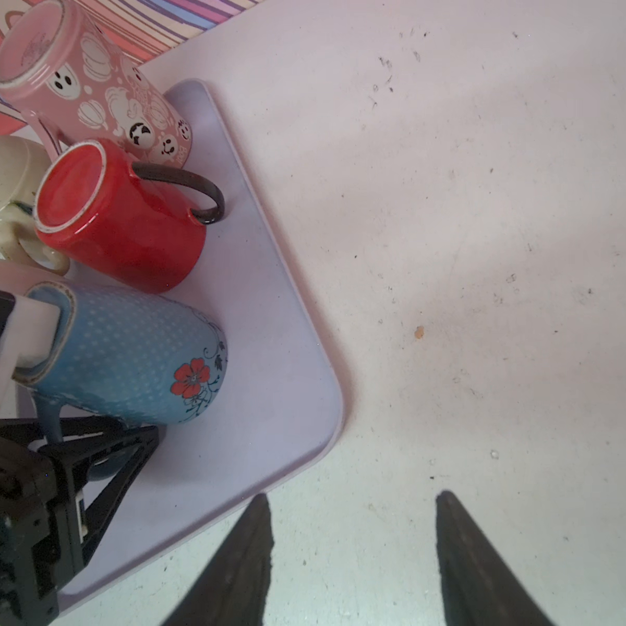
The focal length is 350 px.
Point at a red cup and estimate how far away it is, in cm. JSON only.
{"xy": [111, 214], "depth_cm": 23.2}
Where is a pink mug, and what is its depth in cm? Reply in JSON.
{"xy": [65, 76], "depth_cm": 24.6}
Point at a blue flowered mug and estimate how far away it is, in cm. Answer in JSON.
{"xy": [135, 363], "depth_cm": 20.2}
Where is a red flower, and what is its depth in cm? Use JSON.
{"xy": [194, 372], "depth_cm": 23.5}
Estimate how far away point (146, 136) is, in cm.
30.2
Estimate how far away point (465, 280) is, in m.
0.223
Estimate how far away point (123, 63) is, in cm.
27.9
